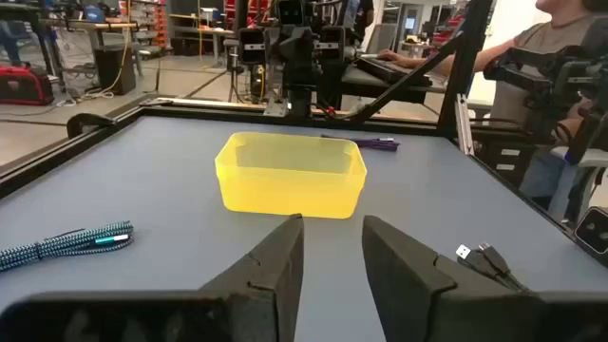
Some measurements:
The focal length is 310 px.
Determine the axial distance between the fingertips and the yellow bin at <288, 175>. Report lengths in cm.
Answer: approx. 26.3 cm
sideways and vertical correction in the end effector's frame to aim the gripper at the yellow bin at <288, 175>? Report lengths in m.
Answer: 0.034 m left / 0.077 m down
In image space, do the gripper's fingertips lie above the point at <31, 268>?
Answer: yes
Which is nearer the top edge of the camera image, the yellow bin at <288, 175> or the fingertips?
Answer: the yellow bin at <288, 175>
